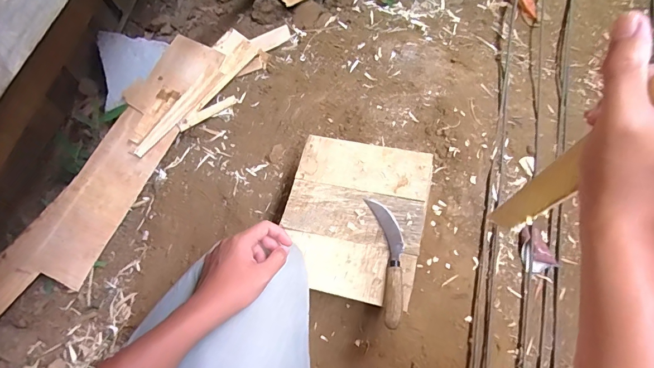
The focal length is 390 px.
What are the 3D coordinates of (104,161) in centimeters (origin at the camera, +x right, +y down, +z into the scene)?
(-47.9, -4.7, 83.8)

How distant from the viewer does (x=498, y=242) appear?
0.794m

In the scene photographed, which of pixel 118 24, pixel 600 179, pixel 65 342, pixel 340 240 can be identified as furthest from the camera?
pixel 118 24

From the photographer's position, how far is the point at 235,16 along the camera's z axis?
107.5 cm

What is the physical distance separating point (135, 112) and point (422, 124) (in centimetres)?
63.5

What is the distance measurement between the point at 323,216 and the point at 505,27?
830mm

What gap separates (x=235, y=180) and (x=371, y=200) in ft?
1.094

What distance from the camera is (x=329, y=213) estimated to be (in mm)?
666

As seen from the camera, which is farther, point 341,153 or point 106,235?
point 106,235

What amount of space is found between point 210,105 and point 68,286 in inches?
18.82

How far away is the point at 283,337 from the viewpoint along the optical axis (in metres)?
0.479

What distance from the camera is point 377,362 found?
2.162ft

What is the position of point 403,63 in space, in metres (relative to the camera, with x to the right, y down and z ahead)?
(0.174, -0.275, 0.887)

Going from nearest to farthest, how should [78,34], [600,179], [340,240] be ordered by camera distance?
[600,179] → [340,240] → [78,34]

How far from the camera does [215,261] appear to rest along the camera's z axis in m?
0.471

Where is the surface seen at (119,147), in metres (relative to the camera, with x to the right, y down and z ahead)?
(-0.452, -0.080, 0.848)

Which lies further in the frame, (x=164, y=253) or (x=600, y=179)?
(x=164, y=253)

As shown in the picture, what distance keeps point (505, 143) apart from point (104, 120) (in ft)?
2.958

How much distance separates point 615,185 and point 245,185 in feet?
2.285

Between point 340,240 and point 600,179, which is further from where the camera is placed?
point 340,240

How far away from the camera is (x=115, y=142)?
852mm

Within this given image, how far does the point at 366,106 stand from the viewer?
844 millimetres

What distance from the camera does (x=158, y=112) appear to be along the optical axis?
85.9 centimetres
